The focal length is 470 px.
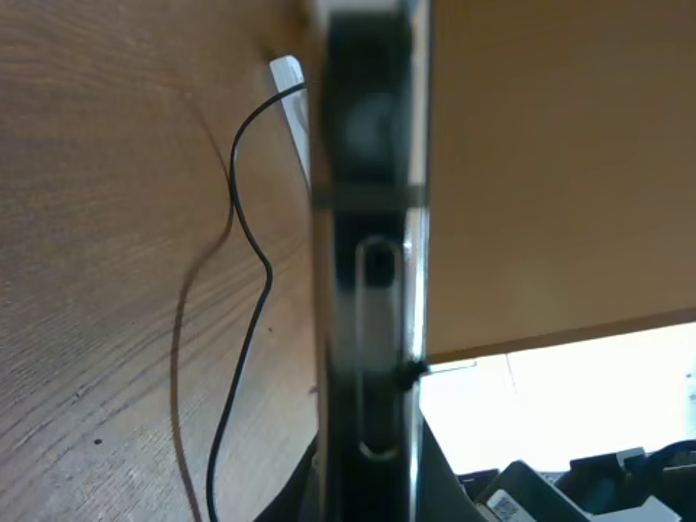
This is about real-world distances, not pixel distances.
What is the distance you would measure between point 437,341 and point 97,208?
84.6 centimetres

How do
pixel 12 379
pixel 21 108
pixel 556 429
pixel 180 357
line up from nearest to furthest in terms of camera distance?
pixel 12 379
pixel 21 108
pixel 180 357
pixel 556 429

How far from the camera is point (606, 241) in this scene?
2.883 feet

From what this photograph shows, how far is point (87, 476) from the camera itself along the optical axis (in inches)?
8.12

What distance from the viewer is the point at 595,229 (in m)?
0.88

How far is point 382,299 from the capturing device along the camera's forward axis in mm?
58

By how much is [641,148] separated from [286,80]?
26.05 inches

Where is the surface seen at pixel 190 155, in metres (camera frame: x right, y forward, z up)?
(-0.115, 0.356, 0.077)

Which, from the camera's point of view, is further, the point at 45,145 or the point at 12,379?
the point at 45,145

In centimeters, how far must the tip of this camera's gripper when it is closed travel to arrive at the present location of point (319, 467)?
3.3

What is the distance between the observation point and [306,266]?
0.53 metres

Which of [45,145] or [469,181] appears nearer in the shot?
[45,145]

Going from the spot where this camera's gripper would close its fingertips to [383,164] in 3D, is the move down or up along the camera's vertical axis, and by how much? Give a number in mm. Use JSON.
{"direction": "up", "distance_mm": 45}

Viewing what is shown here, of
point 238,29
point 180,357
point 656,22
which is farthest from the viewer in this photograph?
point 656,22

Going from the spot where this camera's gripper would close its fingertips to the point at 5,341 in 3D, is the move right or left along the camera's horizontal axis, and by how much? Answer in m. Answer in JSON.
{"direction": "left", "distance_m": 0.138}

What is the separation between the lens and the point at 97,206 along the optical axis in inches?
10.01

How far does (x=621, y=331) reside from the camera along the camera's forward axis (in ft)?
3.01

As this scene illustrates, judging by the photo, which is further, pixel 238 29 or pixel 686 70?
pixel 686 70

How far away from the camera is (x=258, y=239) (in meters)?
0.43

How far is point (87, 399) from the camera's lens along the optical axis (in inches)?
8.55

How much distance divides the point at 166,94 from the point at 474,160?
2.188ft

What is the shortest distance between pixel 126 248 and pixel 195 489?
13.8cm

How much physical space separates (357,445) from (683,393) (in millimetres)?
3263

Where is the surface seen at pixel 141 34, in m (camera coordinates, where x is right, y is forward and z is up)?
(-0.142, 0.336, 0.157)

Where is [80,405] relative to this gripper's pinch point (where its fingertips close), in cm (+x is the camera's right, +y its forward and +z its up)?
(-12.2, 11.8, -2.9)

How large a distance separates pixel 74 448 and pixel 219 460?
0.10 metres

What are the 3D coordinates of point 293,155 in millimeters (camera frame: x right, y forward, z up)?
(-66, 588, 129)
